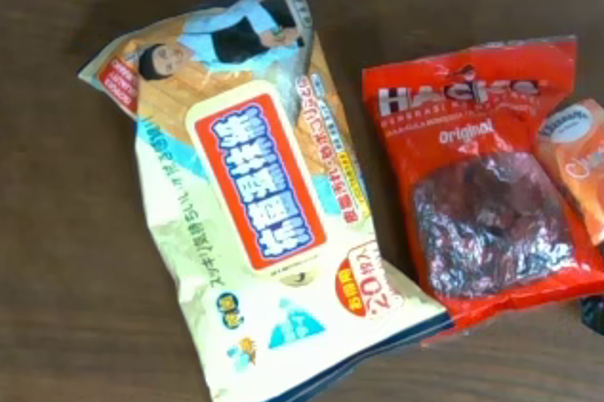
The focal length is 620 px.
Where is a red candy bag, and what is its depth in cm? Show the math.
Pixel: (462, 105)
Edges: (465, 49), (517, 307)
Apparent span = sqrt((517 - 465)**2 + (307 - 49)**2) = 263 px
Physical span ~ 14.1 cm
Distance = focal length * physical span / apparent span = 620 * 14.1 / 263 = 33.2 cm
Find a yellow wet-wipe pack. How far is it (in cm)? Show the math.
Pixel: (298, 301)
Edges: (186, 16), (335, 377)
Apparent span = sqrt((335 - 186)**2 + (377 - 16)**2) = 391 px
Physical span ~ 20.2 cm
Distance = focal length * physical span / apparent span = 620 * 20.2 / 391 = 32.0 cm
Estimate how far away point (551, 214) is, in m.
0.32
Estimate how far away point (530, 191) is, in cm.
32.3
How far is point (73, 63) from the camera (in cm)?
35.3
